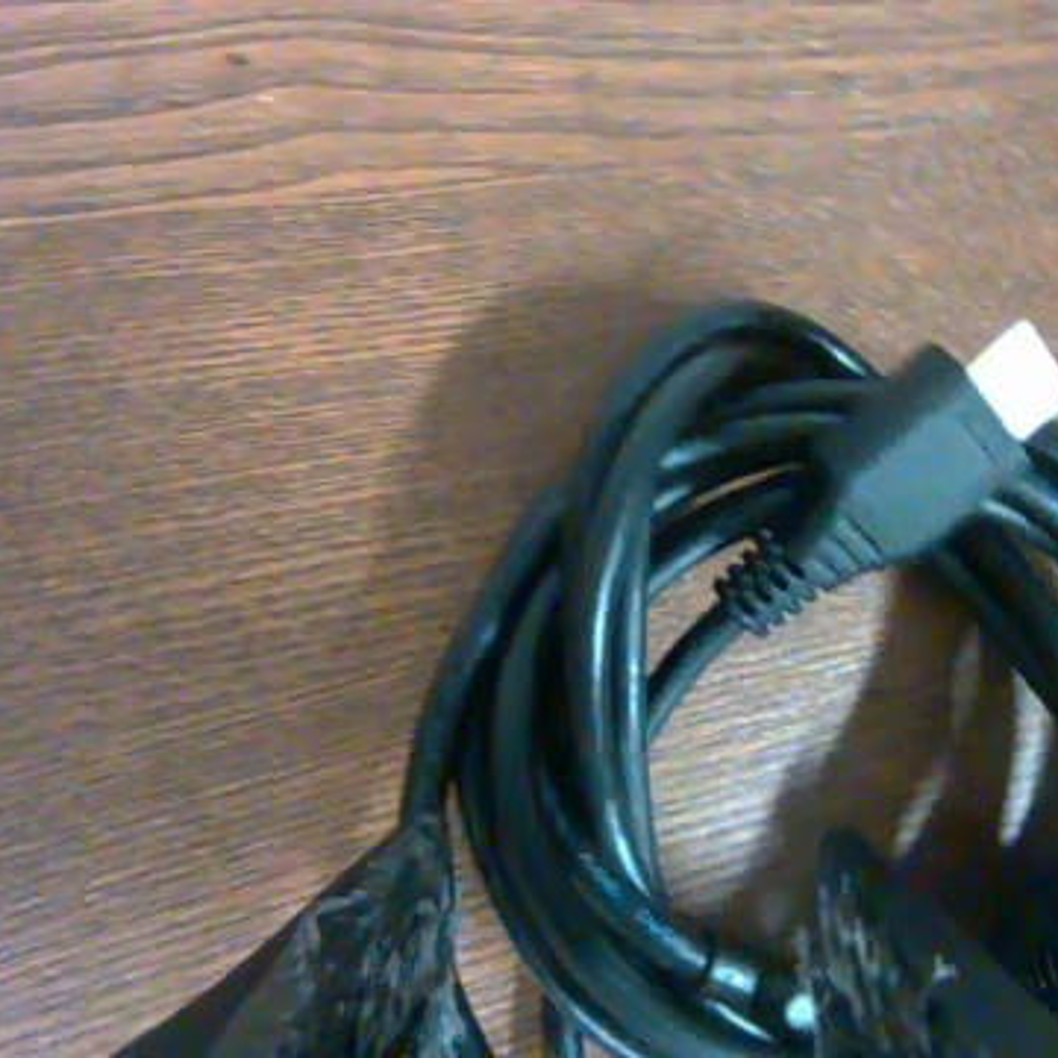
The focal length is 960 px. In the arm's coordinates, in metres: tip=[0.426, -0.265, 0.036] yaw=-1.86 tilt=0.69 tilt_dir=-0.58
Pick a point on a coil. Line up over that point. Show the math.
Coil: at (589, 768)
Going straight down, the gripper lands at: (605, 845)
Offset right in the image ≈ -0.002 m
Offset up in the image ≈ 0.009 m
Image right, in the arm's axes = (cos(yaw), sin(yaw)) = (cos(-1.86), sin(-1.86)) = (-0.285, -0.958)
Image up, in the arm's axes = (-sin(yaw), cos(yaw)) = (0.958, -0.285)
Move = offset right · image right + offset up · image up = -0.002 · (-0.285, -0.958) + 0.009 · (0.958, -0.285) = (0.009, -0.001) m
Goal = tip + move = (0.426, -0.265) + (0.009, -0.001) = (0.435, -0.266) m
Distance to move = √(0.009² + (-0.001)²) = 0.009 m
Lined up to begin with (within 0.02 m)? 0.009 < 0.02, so yes
